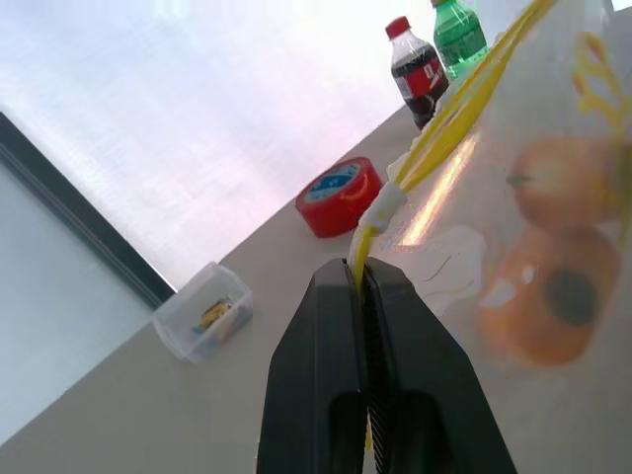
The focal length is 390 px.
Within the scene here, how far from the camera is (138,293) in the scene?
0.820m

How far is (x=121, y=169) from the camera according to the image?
0.765 m

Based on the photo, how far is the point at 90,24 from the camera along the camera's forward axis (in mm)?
693

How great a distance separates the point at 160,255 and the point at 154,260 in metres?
0.016

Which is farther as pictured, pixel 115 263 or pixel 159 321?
pixel 115 263

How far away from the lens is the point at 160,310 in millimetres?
474

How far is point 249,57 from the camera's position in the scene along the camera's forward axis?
0.826 metres

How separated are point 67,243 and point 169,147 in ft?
0.878

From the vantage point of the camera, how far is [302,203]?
0.507m

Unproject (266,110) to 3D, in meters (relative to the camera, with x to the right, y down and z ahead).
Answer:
(-0.110, -0.290, 0.865)

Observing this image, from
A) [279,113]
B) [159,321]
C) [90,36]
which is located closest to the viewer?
[159,321]

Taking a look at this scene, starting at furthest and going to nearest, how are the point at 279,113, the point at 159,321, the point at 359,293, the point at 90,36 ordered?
the point at 279,113 > the point at 90,36 > the point at 159,321 > the point at 359,293

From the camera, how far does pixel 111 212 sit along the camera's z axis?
774 mm

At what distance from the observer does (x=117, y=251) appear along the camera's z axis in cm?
77.8

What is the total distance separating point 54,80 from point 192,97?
237 mm

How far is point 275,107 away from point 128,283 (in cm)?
49.1

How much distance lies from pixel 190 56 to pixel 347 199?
0.524 meters

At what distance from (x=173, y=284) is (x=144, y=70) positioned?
43.8cm

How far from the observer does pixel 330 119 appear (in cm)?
94.2

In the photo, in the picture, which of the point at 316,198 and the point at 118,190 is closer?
the point at 316,198

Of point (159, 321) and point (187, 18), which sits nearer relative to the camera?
point (159, 321)

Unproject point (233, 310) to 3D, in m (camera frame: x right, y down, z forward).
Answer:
(-0.090, 0.076, 0.430)

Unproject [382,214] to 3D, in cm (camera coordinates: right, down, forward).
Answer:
(1.5, -0.6, 9.0)
